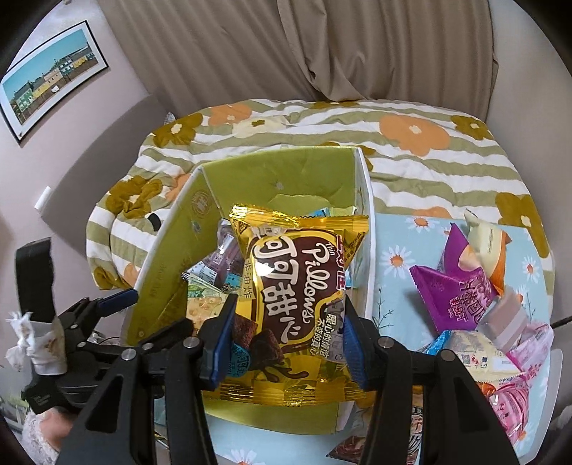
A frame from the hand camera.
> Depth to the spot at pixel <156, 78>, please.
Looks like 35.9 in.
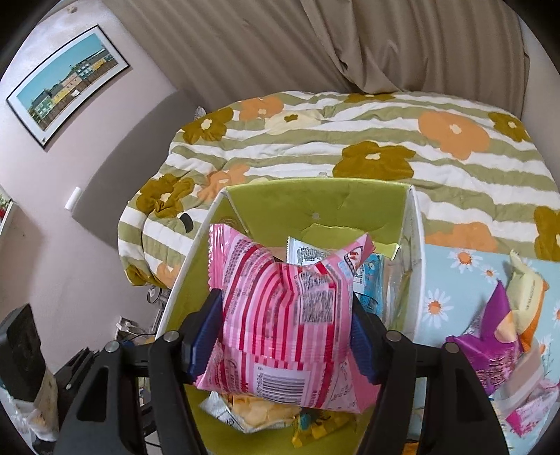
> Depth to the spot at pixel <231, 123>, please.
Looks like 37.5 in.
